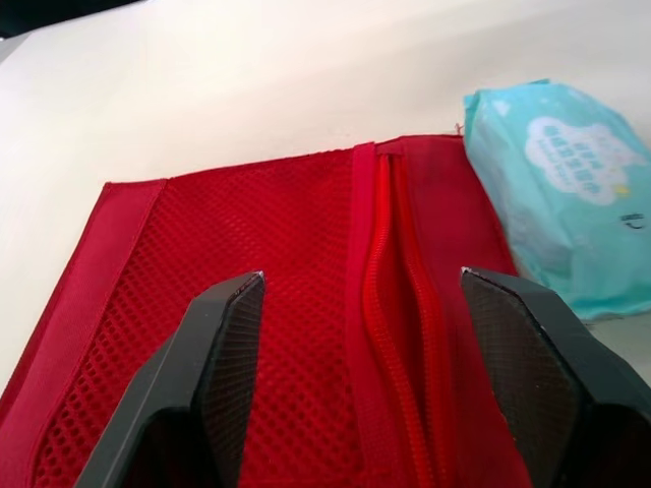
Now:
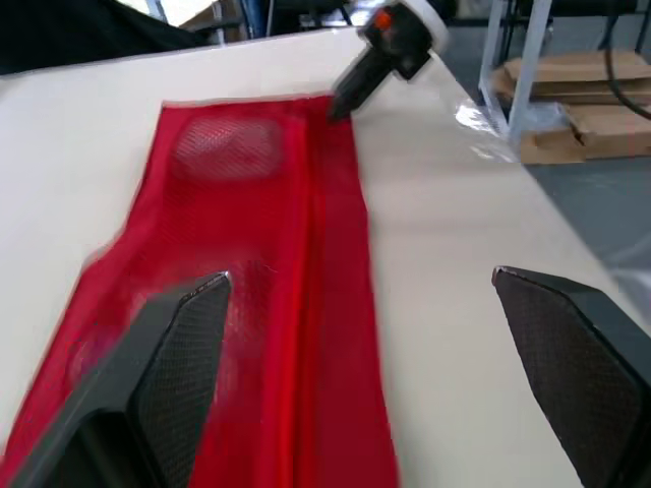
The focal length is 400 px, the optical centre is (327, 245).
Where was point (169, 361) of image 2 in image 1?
on the gripper
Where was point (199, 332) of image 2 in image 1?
on the gripper
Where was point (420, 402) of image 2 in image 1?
out of view
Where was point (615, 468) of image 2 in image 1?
on the gripper
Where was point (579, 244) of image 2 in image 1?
out of view
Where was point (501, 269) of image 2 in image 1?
on the gripper
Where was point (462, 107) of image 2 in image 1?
out of view
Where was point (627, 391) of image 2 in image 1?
on the gripper
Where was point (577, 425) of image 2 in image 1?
on the gripper
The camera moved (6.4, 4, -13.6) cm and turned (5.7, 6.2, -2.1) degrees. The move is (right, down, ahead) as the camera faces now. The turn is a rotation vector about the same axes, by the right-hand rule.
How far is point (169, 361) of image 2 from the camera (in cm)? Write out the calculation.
Same point in image 1: it moves with the camera, so can't triangulate
Depth by eye ~ 6.5 cm
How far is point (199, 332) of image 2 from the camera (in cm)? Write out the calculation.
Same point in image 1: it moves with the camera, so can't triangulate
Depth by eye ~ 8.0 cm
